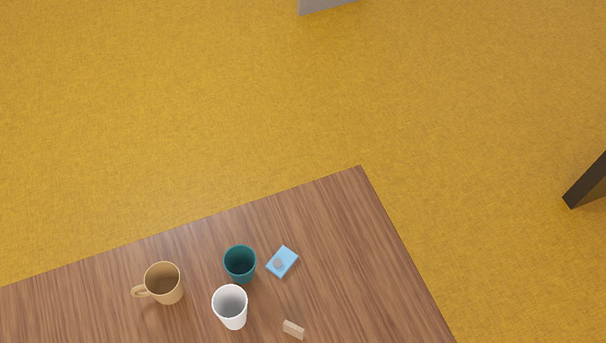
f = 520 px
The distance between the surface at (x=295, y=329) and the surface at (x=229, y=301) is 143 millimeters.
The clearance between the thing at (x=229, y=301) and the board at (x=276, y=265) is 97 millimeters.
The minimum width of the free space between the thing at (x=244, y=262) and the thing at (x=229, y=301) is 32 millimeters.
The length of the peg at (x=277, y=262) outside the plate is 7 millimeters.
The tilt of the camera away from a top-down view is 31°.
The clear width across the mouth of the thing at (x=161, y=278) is 66 millimeters.
